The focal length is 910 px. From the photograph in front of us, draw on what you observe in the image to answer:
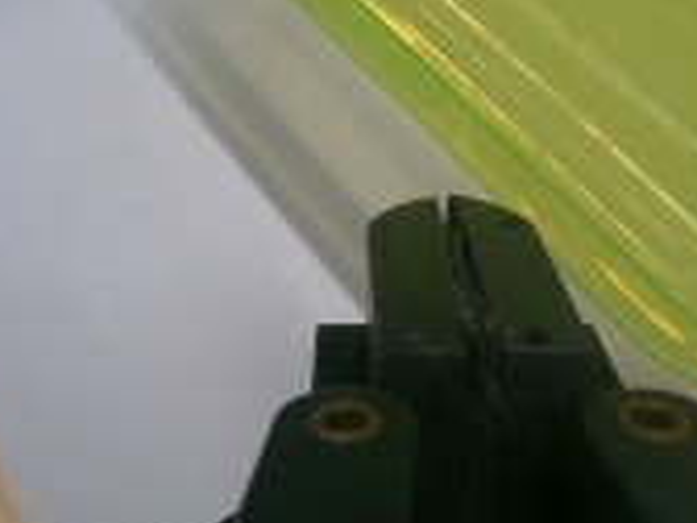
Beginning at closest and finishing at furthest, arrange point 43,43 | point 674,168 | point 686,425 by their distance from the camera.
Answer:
1. point 686,425
2. point 674,168
3. point 43,43

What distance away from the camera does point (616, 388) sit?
0.08m

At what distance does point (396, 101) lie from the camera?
0.585 ft

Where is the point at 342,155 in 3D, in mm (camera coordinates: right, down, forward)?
(-1, -21, 176)

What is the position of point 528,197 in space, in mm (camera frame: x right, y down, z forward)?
(33, -12, 163)

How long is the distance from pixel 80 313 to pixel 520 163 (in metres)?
0.09

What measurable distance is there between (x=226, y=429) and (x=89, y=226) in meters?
0.05

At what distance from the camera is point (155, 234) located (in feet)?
0.58

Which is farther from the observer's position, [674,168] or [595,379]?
[674,168]

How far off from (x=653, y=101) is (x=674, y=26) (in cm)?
1.8

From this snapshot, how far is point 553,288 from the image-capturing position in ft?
0.29

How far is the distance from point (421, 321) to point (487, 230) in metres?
0.02

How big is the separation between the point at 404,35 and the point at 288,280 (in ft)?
0.19

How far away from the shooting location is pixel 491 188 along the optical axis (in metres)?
0.17

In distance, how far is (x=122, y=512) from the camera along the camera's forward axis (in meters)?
0.16

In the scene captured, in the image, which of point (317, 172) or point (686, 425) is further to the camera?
point (317, 172)

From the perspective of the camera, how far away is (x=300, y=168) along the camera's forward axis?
177 mm

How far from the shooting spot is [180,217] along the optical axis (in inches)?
6.94

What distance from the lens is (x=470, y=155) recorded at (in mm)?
169

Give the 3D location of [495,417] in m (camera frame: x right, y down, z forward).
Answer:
(0.013, 0.013, 0.079)

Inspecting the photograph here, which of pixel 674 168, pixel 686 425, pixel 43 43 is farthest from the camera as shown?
pixel 43 43

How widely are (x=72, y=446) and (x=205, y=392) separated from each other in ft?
0.08

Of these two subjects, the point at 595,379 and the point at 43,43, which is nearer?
the point at 595,379
